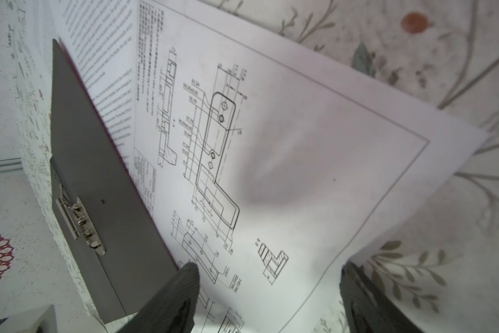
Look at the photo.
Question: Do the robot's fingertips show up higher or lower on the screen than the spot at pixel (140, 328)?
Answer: Higher.

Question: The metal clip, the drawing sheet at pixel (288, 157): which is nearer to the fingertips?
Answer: The drawing sheet.

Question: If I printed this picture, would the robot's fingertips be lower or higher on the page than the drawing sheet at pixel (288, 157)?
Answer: Lower.

